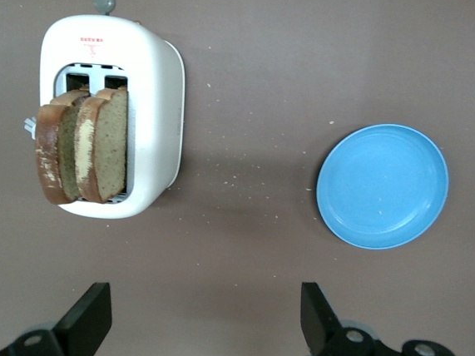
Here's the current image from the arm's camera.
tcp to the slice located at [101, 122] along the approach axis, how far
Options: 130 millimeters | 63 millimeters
130 millimeters
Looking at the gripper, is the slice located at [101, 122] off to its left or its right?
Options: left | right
left
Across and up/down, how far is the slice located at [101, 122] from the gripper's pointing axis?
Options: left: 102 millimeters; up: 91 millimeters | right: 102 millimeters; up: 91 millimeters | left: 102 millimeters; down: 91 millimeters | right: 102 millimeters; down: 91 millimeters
left: 102 millimeters; up: 91 millimeters
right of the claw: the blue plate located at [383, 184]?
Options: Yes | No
Yes
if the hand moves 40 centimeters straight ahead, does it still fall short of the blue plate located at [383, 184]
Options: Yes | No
No
